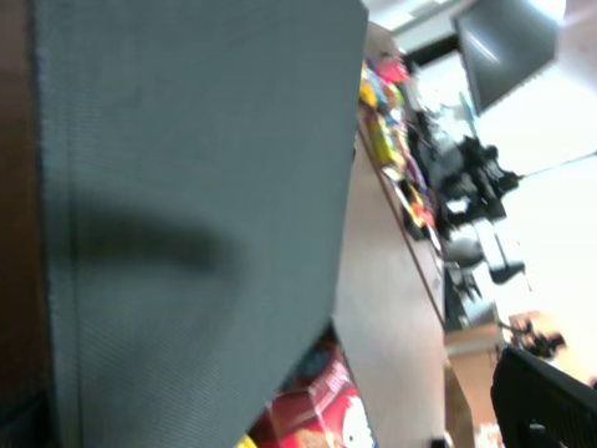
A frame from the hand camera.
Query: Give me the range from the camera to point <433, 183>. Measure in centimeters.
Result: About 160.2 centimeters.
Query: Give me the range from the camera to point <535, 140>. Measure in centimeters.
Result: About 276.4 centimeters.
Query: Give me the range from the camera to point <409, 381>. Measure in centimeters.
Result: About 63.7 centimeters.
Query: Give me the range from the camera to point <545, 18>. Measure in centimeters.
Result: About 141.6 centimeters.
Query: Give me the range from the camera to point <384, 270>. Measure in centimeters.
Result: About 69.9 centimeters.
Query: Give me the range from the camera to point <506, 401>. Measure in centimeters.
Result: About 8.8 centimeters.
